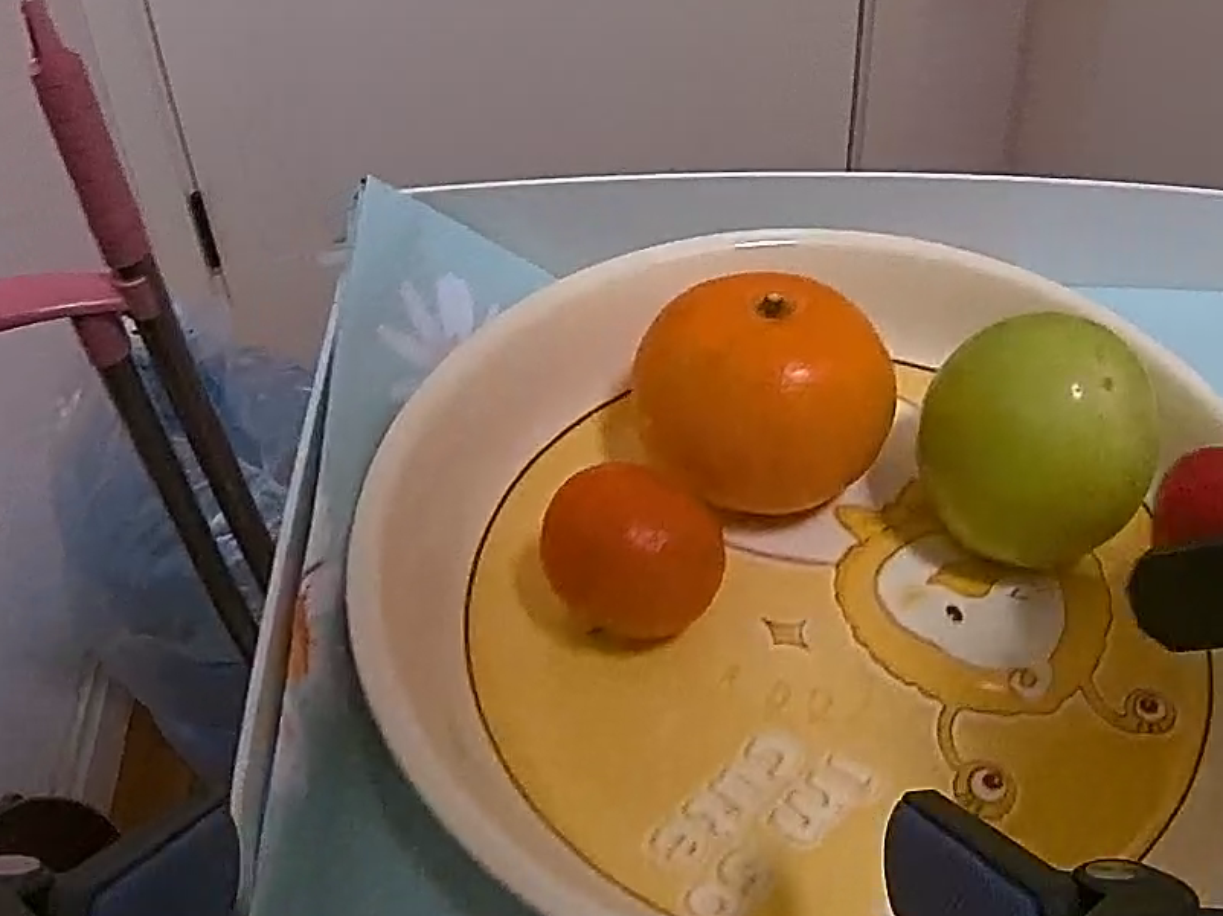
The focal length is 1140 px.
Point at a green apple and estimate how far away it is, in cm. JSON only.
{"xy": [1039, 439], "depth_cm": 20.6}
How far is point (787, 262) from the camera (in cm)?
27.6
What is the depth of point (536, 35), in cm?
109.7
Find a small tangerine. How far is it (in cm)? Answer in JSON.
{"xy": [632, 554], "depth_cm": 21.2}
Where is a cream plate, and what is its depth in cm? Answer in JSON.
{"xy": [395, 564], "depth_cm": 21.8}
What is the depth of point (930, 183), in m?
0.29
